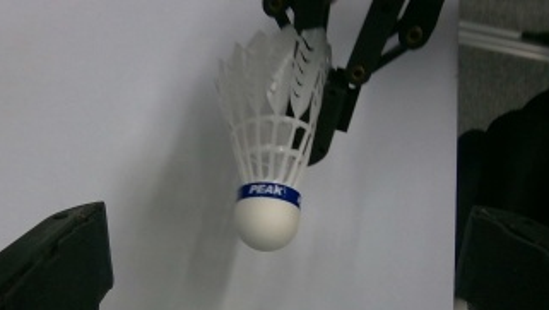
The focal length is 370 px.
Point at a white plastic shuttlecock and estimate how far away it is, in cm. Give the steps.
Pixel: (271, 81)
Endpoints: (241, 237), (281, 31)
Size in the image = sqrt((281 - 241)**2 + (237 - 31)**2) = 210 px
Physical size ~ 8.4 cm
Depth = focal length * physical size / size in the image = 370 * 8.4 / 210 = 14.8 cm
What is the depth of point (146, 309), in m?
0.222
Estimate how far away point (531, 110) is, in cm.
28.5
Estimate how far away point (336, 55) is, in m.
0.299
